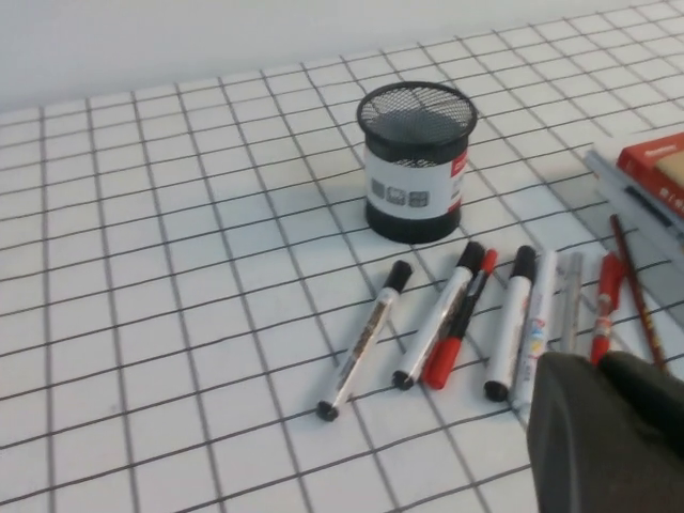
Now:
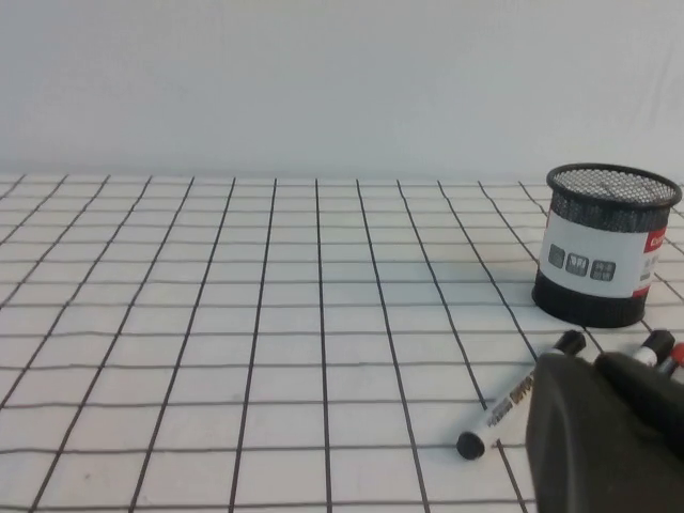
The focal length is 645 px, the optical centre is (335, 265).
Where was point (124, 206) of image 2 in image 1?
out of view
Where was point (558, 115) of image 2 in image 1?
out of view
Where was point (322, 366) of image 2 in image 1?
[186, 350]
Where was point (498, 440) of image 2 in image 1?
[351, 394]
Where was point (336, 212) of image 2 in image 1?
[163, 138]
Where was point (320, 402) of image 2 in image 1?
[192, 393]
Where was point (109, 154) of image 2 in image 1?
out of view
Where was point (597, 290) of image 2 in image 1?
[417, 214]
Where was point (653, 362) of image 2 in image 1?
[467, 281]
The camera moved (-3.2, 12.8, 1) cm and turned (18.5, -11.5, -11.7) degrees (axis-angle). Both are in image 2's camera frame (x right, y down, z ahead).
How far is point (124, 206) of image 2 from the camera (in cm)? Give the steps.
Match in image 1: out of view, so can't triangulate
Depth ≈ 68.8 cm
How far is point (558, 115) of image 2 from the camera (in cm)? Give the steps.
Match in image 1: out of view, so can't triangulate
Depth ≈ 75.2 cm
